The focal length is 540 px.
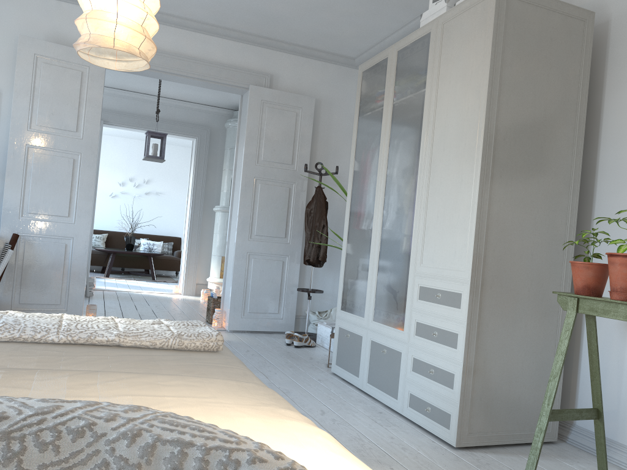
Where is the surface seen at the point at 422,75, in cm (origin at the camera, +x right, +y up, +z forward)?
(109, 171, 546)

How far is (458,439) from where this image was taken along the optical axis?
250 cm

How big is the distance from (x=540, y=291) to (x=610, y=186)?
2.11ft

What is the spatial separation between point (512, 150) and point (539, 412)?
4.22 feet

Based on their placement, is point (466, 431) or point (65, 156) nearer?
point (466, 431)

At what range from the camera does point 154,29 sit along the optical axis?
237cm

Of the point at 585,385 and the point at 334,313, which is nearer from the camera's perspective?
the point at 585,385

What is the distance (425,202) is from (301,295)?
2763 millimetres

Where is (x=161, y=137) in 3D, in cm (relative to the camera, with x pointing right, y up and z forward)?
(-174, 124, 623)

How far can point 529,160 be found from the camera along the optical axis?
261cm

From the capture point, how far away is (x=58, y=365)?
121 cm

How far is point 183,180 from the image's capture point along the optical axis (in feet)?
39.0

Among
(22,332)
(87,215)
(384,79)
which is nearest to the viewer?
(22,332)

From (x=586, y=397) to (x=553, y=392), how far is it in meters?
0.70

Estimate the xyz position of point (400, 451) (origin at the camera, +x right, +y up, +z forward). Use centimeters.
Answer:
(38, -92, 241)

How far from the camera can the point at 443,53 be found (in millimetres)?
2869

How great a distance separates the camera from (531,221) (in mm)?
2623

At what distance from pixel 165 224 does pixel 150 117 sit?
4.30m

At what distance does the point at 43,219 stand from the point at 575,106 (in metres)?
3.98

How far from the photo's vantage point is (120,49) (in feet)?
7.21

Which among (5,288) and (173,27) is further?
(173,27)

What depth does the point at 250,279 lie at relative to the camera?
518cm

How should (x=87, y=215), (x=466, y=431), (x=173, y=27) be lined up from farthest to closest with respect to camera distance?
(x=173, y=27)
(x=87, y=215)
(x=466, y=431)
